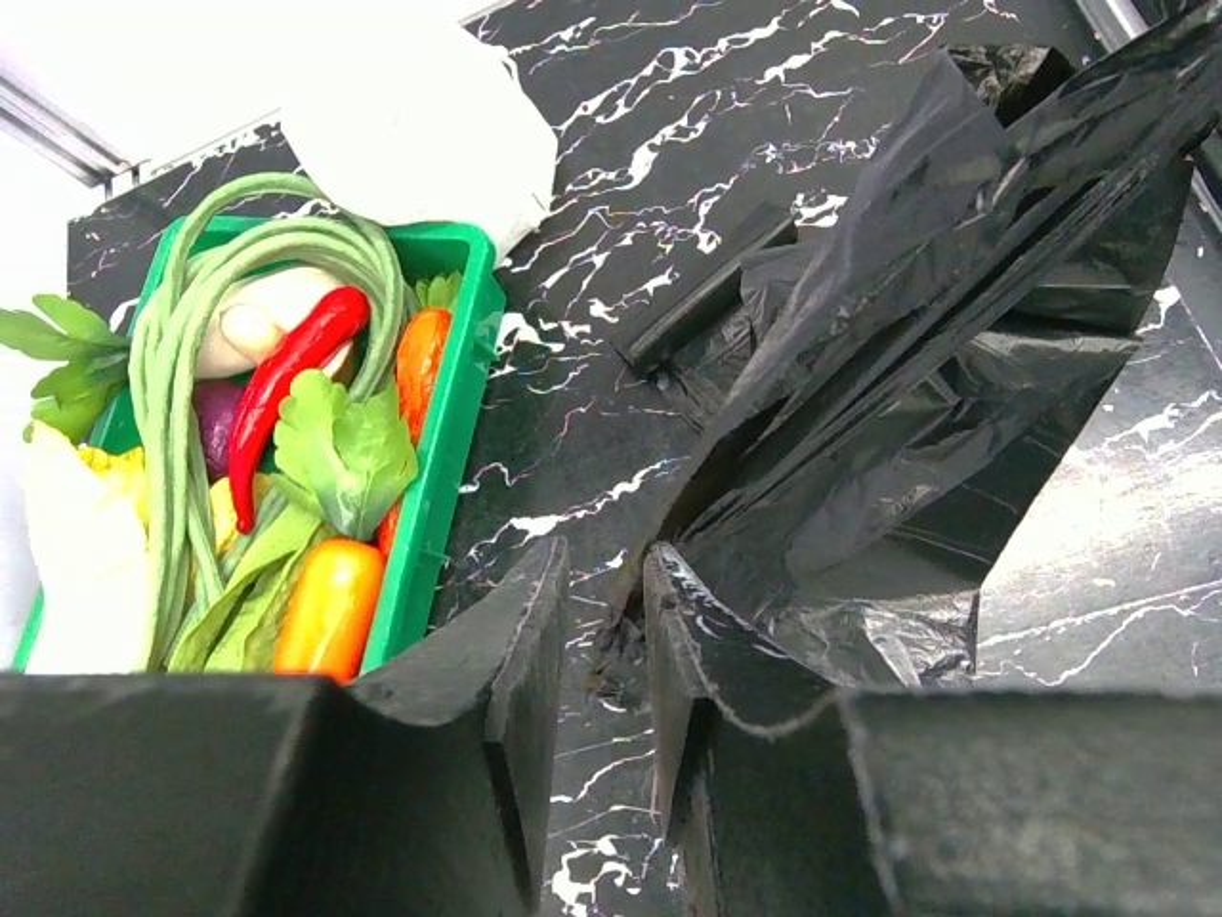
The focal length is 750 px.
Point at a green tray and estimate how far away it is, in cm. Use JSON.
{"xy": [430, 249], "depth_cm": 44.0}
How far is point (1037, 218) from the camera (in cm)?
11.8
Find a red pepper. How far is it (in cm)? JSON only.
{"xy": [340, 314], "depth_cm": 44.6}
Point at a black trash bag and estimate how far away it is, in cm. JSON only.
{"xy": [1007, 348], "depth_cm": 20.5}
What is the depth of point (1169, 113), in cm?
11.1
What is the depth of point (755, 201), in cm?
44.9
